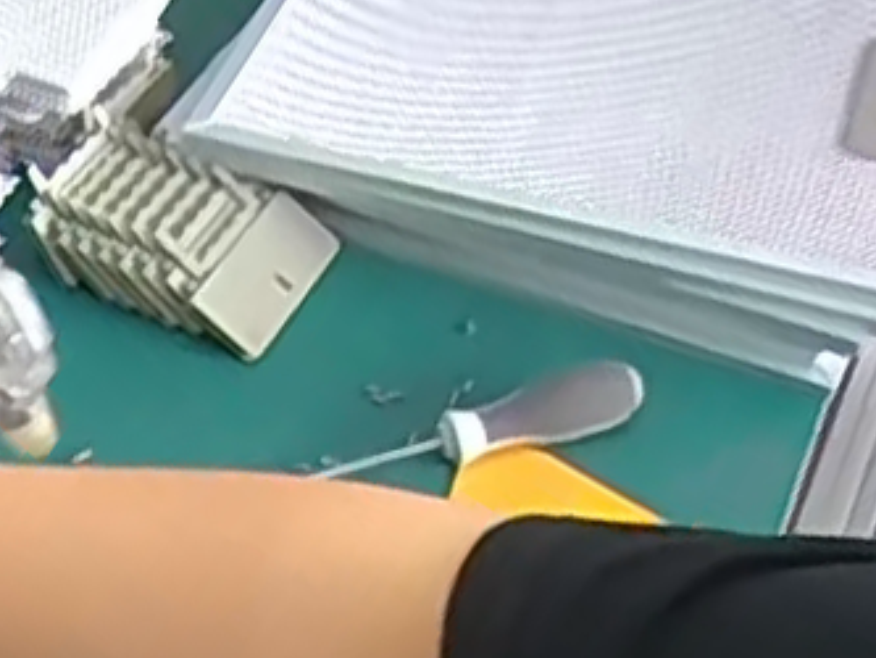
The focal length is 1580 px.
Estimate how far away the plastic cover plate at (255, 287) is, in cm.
74.5
